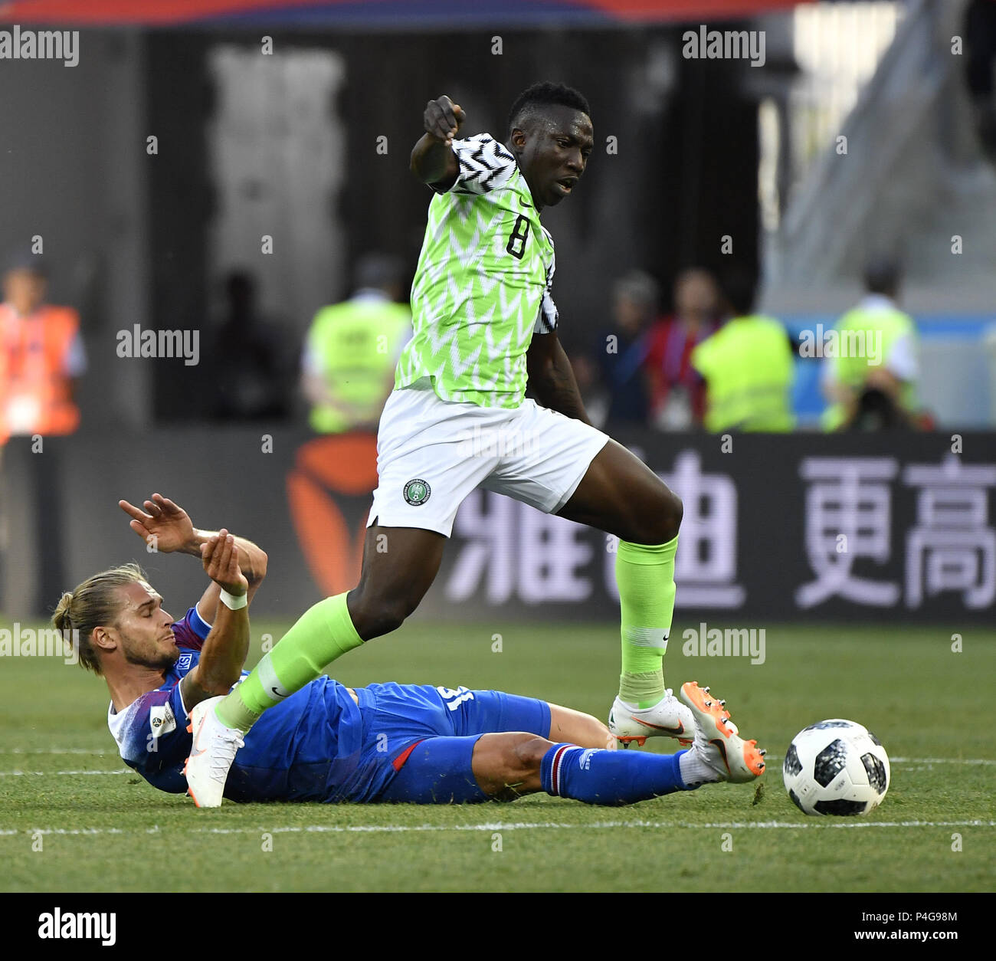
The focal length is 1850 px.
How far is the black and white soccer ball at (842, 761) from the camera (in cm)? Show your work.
Edge pixels: (782, 771), (890, 771)
Actual size ≈ 29.6 cm
Apparent size = 890 - 782 = 108 px
Distance = focal length · actual size / apparent size = 1850 · 29.6 / 108 = 507.0 cm
